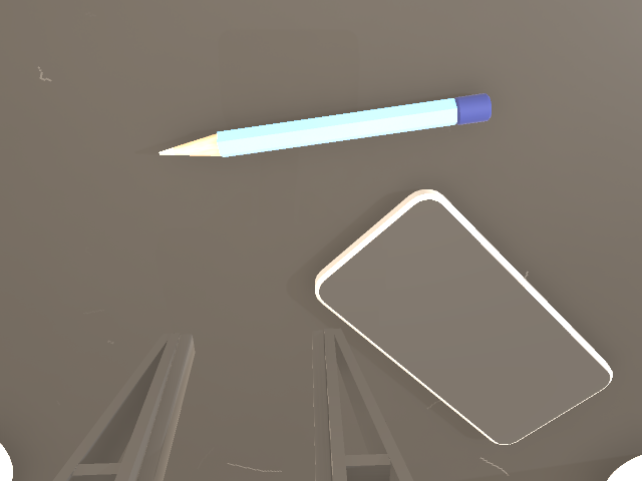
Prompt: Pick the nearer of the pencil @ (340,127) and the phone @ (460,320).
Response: the pencil

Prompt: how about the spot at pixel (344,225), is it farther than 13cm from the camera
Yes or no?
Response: yes

